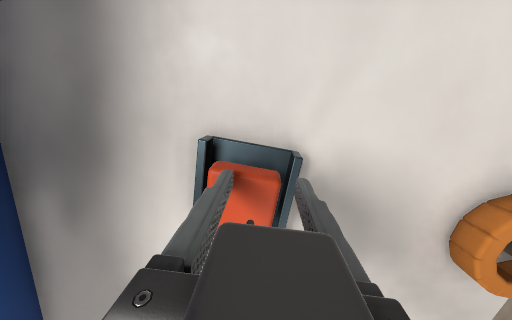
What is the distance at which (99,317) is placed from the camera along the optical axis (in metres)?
0.316

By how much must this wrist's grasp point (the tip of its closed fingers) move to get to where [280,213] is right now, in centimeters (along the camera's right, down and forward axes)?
(2.0, 4.0, 3.7)

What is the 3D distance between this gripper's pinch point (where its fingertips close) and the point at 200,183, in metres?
0.076

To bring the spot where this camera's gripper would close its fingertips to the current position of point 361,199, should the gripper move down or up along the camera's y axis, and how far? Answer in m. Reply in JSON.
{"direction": "down", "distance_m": 0.028}

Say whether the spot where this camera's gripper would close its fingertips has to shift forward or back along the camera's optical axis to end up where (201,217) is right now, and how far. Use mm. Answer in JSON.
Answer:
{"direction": "back", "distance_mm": 70}

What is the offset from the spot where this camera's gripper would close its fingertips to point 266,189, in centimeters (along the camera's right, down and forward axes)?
(0.2, 0.8, 0.5)

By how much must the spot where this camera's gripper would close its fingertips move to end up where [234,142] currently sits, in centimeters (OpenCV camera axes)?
(-3.2, -4.0, 4.0)

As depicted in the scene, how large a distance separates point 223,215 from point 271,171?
0.066 metres

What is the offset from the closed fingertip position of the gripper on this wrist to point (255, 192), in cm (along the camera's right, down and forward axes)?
(-0.8, 1.1, 0.6)

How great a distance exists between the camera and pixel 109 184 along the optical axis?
24.0 centimetres

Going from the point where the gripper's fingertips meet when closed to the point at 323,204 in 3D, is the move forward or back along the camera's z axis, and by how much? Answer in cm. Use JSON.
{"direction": "back", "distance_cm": 4.4}

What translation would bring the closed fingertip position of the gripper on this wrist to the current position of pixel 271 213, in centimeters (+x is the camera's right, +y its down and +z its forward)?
(0.8, 3.2, 1.2)

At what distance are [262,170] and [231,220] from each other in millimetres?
60

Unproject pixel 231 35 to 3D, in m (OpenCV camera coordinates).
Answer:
(-0.025, -0.125, 0.182)

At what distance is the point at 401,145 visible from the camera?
7.91 inches

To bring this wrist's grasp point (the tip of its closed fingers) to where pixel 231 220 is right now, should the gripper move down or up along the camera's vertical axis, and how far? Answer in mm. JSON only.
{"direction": "down", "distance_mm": 41}

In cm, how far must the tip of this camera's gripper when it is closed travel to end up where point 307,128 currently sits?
8.3

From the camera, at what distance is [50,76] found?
20.5 cm

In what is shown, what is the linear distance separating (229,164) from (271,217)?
68 mm

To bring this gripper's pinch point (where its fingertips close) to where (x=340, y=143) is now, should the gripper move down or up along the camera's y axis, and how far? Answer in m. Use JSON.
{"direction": "up", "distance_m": 0.039}
